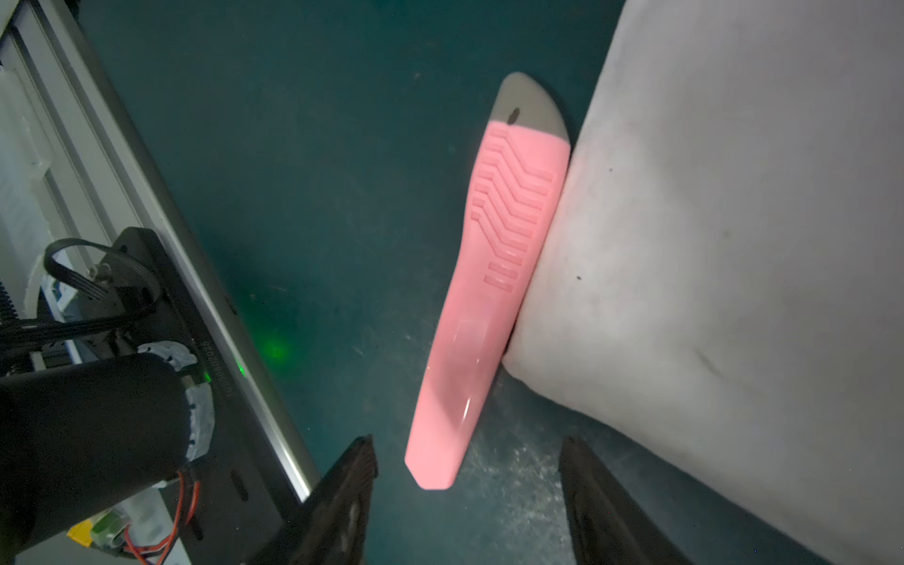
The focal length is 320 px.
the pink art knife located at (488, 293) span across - 3 cm.
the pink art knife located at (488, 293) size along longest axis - 15 cm.
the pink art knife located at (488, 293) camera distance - 12 cm.
